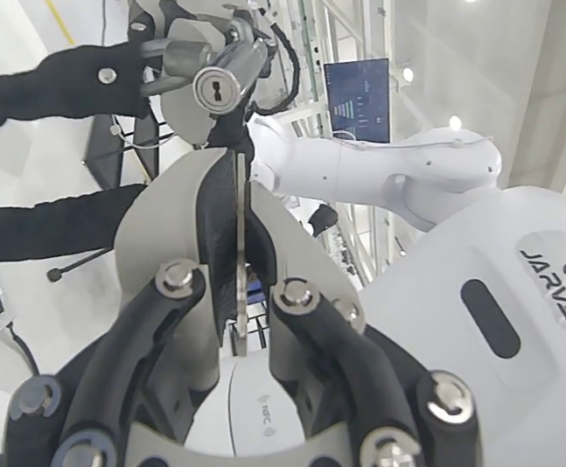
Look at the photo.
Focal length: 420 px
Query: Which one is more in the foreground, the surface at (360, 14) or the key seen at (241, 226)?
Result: The key seen at (241, 226).
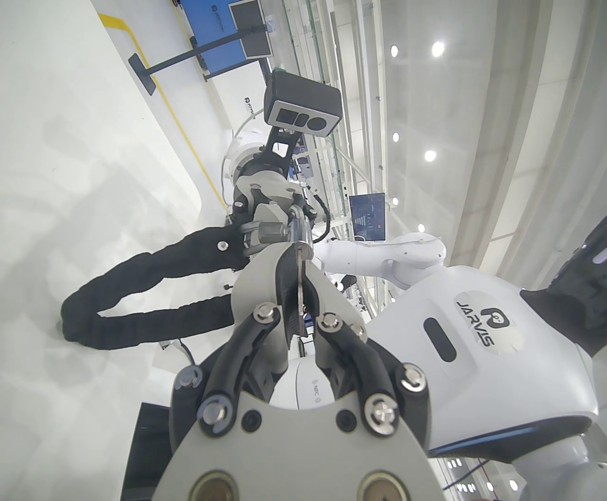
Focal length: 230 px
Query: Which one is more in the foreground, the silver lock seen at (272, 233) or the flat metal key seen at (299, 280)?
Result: The flat metal key.
